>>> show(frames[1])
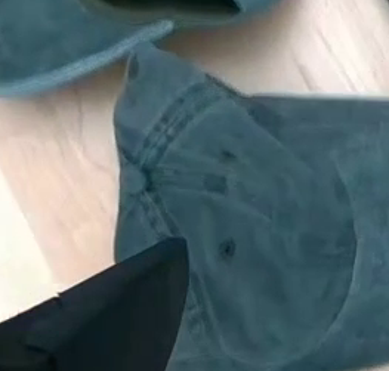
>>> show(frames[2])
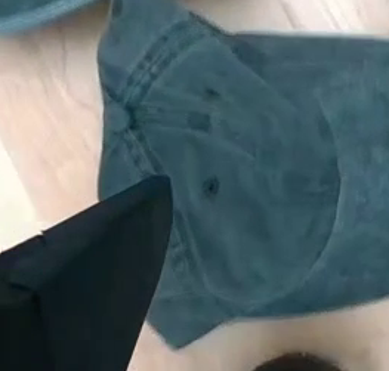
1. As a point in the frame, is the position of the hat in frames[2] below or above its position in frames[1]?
above
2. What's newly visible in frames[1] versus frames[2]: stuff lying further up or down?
up
